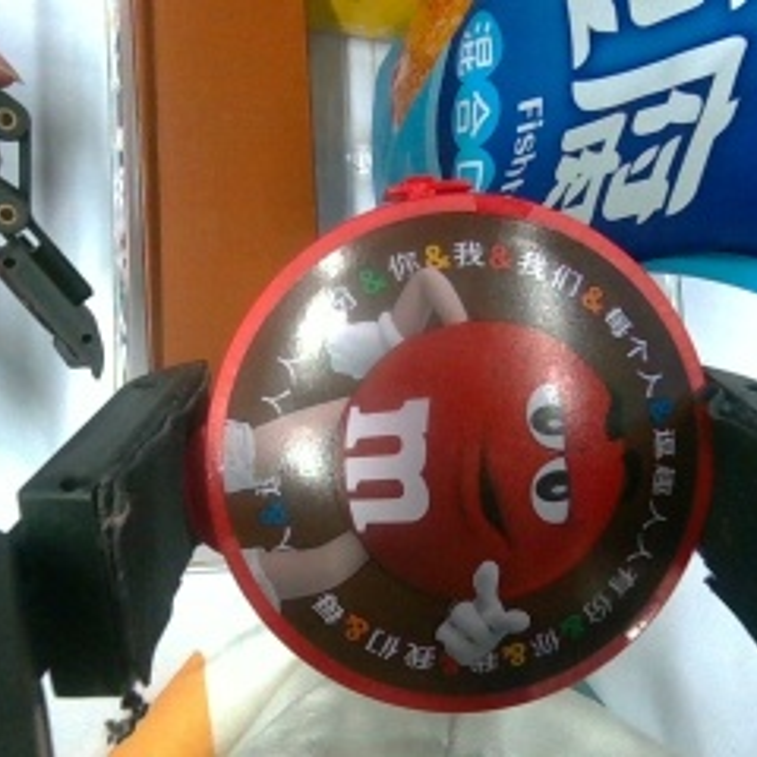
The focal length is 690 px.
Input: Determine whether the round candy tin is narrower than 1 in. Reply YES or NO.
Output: NO
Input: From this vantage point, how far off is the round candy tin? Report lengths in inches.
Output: 3.4 in
